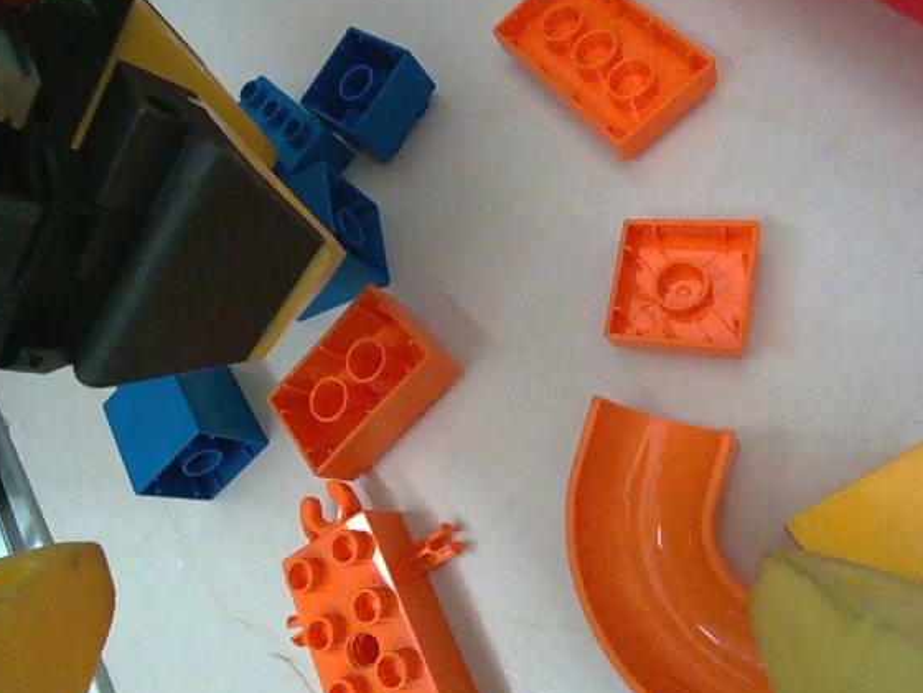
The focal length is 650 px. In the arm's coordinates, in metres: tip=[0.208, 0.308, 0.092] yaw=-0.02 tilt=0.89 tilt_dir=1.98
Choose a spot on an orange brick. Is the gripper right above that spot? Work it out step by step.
Orange brick: pixel (602, 53)
Spot straight below the gripper: (555, 571)
Offset right in the image ≈ 0.020 m
Offset up in the image ≈ 0.144 m
Image right, in the arm's axes = (cos(yaw), sin(yaw)) = (cos(-0.02), sin(-0.02)) = (1.000, -0.020)
Image up, in the arm's axes = (-sin(yaw), cos(yaw)) = (0.020, 1.000)
Move = offset right * image right + offset up * image up = 0.020 * (1.000, -0.020) + 0.144 * (0.020, 1.000) = (0.023, 0.144) m
New position = tip + move = (0.208, 0.308) + (0.023, 0.144) = (0.231, 0.452) m
Distance to move = sqrt(0.023^2 + 0.144^2) = 0.146 m
Lined up (within 0.02 m)? 0.146 >= 0.02, so no
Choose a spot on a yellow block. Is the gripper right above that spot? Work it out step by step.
Yellow block: pixel (889, 523)
Spot straight below the gripper: (555, 571)
Offset right in the image ≈ 0.063 m
Offset up in the image ≈ 0.008 m
Image right, in the arm's axes = (cos(yaw), sin(yaw)) = (cos(-0.02), sin(-0.02)) = (1.000, -0.020)
Image up, in the arm's axes = (-sin(yaw), cos(yaw)) = (0.020, 1.000)
Move = offset right * image right + offset up * image up = 0.063 * (1.000, -0.020) + 0.008 * (0.020, 1.000) = (0.063, 0.007) m
New position = tip + move = (0.208, 0.308) + (0.063, 0.007) = (0.271, 0.315) m
Distance to move = sqrt(0.063^2 + 0.007^2) = 0.063 m
Lined up (within 0.02 m)? 0.063 >= 0.02, so no
